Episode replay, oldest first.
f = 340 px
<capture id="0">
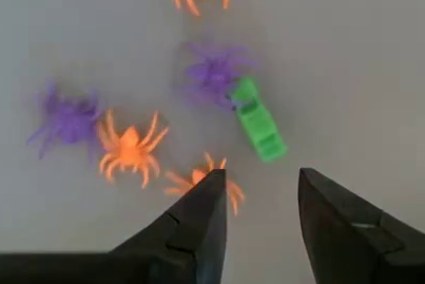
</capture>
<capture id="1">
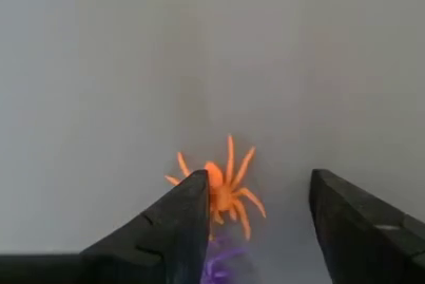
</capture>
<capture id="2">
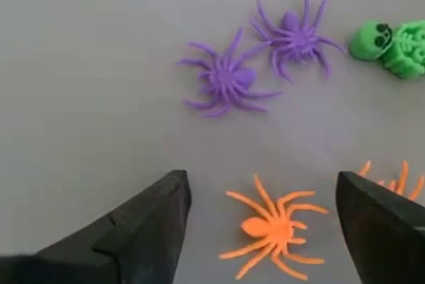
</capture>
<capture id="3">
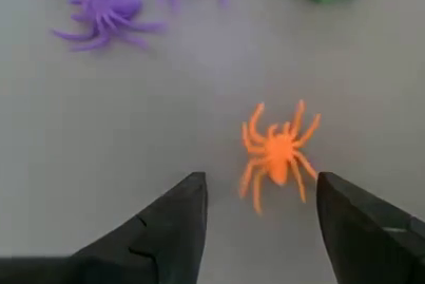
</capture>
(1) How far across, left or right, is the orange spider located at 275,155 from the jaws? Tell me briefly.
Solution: Just about 5 millimeters right.
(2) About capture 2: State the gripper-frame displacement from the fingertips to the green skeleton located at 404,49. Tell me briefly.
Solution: Looks like 46 millimeters right, 42 millimeters up and 15 millimeters forward.
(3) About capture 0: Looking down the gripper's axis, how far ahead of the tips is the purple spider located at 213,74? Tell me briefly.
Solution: About 44 millimeters, forward only.
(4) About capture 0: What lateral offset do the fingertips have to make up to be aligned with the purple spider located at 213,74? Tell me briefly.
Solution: 17 millimeters left, approximately.
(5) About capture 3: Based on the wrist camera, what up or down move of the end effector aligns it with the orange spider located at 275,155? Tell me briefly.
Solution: It's 7 millimeters up.
